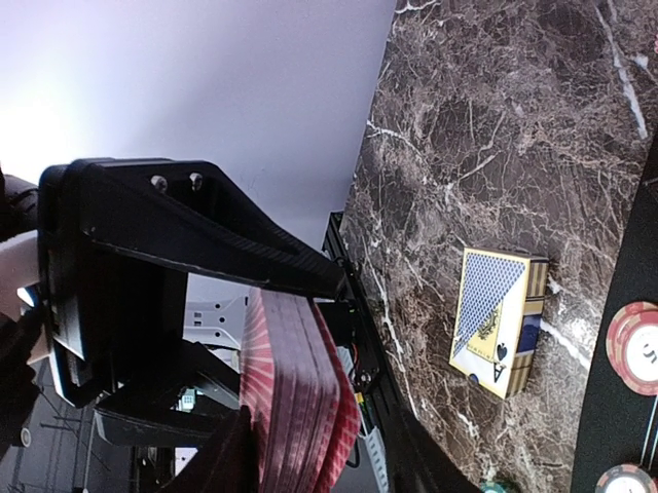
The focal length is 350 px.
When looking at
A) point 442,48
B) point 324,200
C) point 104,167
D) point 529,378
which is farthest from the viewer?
point 324,200

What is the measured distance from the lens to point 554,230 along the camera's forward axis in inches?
7.09

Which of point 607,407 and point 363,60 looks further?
point 363,60

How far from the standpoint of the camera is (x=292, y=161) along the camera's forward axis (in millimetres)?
541

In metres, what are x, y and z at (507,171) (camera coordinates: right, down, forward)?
(0.132, -0.054, 0.220)

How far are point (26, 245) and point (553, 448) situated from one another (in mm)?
283

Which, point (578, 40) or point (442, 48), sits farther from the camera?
point (442, 48)

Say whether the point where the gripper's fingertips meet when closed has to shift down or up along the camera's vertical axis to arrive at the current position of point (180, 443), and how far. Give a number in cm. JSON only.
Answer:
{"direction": "down", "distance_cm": 2.2}

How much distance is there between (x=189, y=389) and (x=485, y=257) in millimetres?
195

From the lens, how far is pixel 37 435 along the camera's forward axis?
302.0 centimetres

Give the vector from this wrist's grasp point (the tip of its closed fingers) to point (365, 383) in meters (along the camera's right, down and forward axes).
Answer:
(0.059, 0.123, 0.332)

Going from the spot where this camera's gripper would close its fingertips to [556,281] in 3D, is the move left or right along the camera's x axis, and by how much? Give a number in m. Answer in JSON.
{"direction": "right", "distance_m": 0.142}

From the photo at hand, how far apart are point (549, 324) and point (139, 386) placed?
8.74 inches

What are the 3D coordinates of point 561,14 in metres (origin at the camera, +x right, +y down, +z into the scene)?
(0.154, -0.147, 0.152)

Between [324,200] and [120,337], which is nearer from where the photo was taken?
[120,337]

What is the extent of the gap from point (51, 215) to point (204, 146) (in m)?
0.43

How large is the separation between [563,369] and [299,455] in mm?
179

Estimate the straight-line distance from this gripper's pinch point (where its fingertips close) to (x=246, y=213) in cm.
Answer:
7.7

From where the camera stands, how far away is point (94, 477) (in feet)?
11.12

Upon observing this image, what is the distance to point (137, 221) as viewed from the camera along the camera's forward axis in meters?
0.09

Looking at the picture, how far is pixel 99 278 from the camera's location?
0.10m

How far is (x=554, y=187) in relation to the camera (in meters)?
0.18

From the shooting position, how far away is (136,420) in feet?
0.35

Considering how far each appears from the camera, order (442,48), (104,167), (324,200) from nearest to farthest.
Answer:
(104,167) → (442,48) → (324,200)

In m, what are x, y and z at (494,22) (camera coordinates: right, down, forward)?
(0.138, -0.178, 0.215)

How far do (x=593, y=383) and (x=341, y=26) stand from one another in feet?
1.60

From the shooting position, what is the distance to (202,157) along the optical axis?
505 mm
